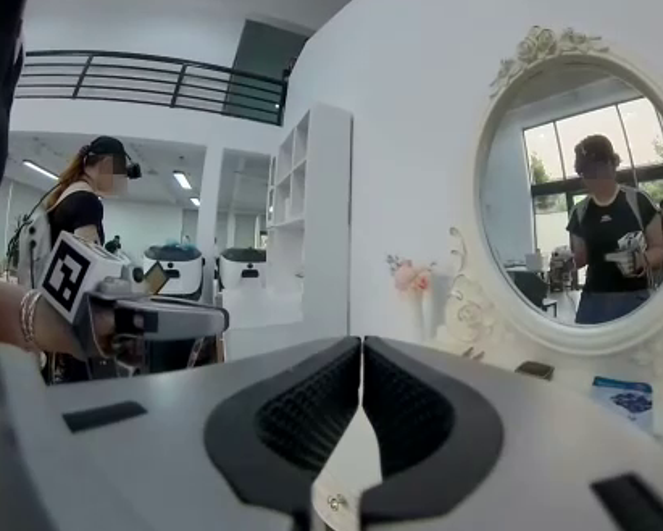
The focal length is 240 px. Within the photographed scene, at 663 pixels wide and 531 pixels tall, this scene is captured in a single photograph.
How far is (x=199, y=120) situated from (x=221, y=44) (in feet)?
4.925

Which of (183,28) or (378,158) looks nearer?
(378,158)

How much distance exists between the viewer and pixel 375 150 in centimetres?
102.1

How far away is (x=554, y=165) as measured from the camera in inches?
14.50

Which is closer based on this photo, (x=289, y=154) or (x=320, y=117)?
(x=320, y=117)

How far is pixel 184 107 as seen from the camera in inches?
102.04

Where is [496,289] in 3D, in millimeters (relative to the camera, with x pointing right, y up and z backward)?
(371, -68, -488)

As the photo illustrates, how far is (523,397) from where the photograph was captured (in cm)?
5.6

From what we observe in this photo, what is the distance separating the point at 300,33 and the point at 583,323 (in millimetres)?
5000

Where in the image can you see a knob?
(334, 504)

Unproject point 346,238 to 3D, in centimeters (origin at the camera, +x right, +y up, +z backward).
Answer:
(7.4, 14.3, -127.6)

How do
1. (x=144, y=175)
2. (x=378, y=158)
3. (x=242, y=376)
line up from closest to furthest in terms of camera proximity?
1. (x=242, y=376)
2. (x=378, y=158)
3. (x=144, y=175)

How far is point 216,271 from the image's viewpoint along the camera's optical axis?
2857 mm

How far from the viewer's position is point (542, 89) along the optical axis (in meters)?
0.338

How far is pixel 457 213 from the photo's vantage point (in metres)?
0.571

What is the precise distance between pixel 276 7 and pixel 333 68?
3.138 m

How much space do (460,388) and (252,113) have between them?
12.811 ft

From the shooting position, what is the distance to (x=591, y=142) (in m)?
0.284
